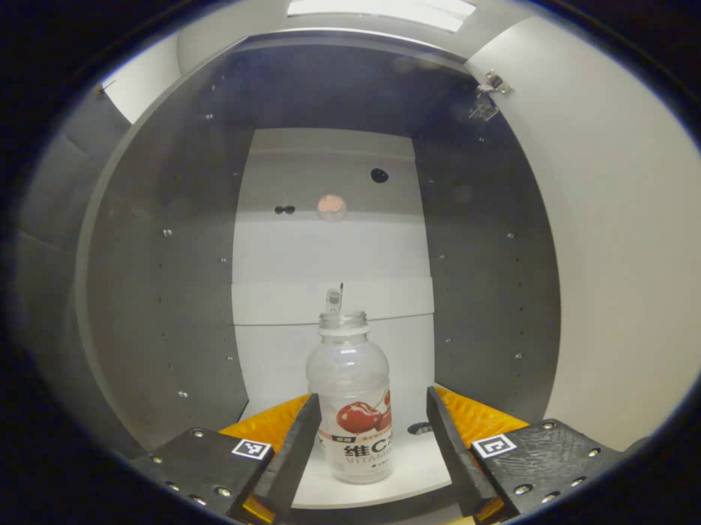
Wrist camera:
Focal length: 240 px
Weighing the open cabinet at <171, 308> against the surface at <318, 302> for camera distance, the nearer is the open cabinet at <171, 308>.
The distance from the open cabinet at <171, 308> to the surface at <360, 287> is 31 centimeters.
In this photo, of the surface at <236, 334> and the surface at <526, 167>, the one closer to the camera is the surface at <526, 167>.
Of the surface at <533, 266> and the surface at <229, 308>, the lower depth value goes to the surface at <533, 266>.
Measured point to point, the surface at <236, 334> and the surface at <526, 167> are 50 centimeters apart.
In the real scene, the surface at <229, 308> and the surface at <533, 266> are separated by 43 centimeters, point to point.
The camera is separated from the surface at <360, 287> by 42 centimeters.
